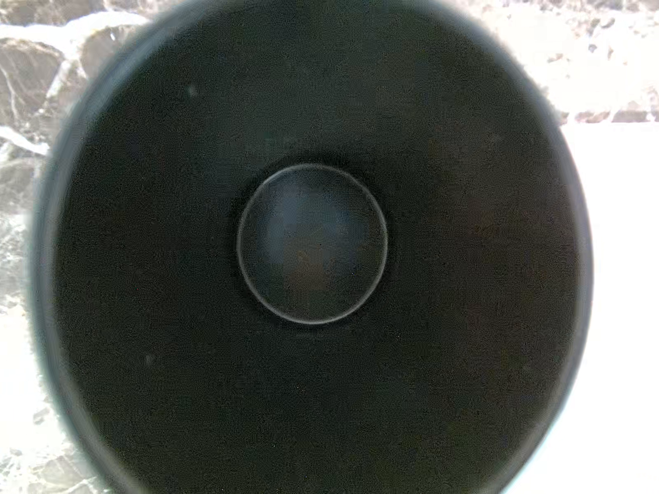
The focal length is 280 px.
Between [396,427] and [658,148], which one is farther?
[658,148]

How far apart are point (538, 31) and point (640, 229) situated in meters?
0.110

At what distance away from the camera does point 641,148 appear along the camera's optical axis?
5.48 inches

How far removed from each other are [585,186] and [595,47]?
0.213 feet

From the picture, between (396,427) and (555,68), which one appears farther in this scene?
(555,68)

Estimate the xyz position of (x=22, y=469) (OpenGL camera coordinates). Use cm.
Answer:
(-15.5, -10.5, -14.1)

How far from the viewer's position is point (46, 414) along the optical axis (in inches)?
5.46

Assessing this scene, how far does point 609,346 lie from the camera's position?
0.491 feet

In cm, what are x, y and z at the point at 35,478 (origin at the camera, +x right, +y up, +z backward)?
(-14.9, -11.0, -14.2)

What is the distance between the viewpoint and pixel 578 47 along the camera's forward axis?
136mm

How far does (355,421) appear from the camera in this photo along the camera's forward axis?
7.3 centimetres

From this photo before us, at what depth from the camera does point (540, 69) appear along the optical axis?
0.447ft

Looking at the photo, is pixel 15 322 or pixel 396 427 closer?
pixel 396 427

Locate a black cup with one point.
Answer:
[313,244]

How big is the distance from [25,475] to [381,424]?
194mm

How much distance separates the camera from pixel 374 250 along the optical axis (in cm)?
12.8

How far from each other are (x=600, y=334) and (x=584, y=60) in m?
0.134

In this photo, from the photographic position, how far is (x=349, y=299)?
0.130 m
